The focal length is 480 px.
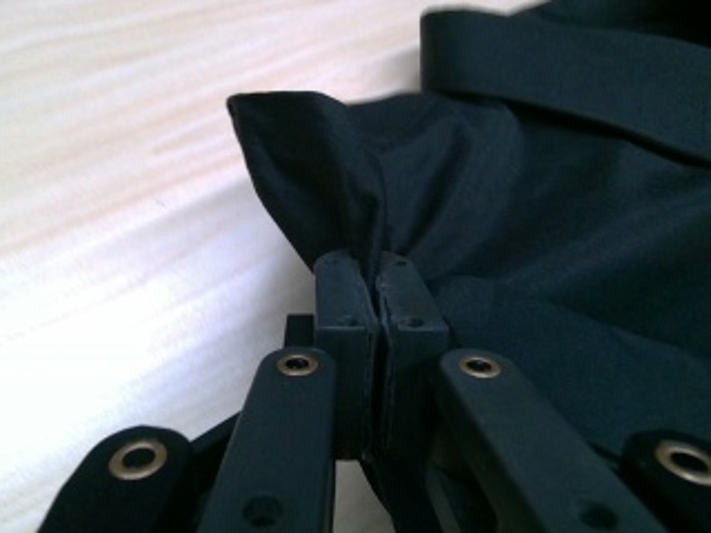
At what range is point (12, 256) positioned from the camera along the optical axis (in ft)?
0.546

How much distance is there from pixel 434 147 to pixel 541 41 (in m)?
0.090

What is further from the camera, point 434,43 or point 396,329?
point 434,43

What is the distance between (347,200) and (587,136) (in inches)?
6.33

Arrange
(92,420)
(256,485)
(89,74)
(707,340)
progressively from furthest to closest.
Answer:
(89,74), (707,340), (92,420), (256,485)

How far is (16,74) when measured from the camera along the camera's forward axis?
0.213m

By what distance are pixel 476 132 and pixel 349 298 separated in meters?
0.147

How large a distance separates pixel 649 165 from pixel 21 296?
0.261 m

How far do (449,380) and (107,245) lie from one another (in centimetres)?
14.9

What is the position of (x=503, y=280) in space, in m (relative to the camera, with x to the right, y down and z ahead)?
(0.055, 0.005, 0.184)

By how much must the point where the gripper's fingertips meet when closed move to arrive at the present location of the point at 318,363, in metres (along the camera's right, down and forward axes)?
(-0.007, 0.007, -0.040)

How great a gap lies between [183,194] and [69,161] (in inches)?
2.01

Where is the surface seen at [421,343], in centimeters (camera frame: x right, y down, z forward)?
(1.1, 1.3, 8.1)

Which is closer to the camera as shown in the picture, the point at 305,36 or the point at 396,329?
the point at 396,329

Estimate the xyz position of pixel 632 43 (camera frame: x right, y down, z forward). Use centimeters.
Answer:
(13.5, -11.0, 24.6)

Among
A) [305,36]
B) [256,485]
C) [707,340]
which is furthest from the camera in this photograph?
[305,36]

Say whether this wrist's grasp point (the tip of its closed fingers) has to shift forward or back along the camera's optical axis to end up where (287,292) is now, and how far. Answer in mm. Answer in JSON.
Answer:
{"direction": "forward", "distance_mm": 60}

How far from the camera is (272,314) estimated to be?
0.169 meters

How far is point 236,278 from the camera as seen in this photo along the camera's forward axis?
17.4 centimetres

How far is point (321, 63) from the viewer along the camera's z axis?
0.792 feet

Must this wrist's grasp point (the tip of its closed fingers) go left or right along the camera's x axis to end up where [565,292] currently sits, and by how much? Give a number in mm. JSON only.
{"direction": "right", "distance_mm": 77}

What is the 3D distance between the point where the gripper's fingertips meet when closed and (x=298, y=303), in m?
0.062

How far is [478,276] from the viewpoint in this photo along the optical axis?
185mm

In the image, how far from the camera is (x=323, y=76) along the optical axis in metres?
0.237

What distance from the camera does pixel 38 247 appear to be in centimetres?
17.0

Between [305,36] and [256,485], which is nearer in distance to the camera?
[256,485]

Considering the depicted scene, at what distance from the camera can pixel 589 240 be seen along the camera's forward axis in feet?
0.635
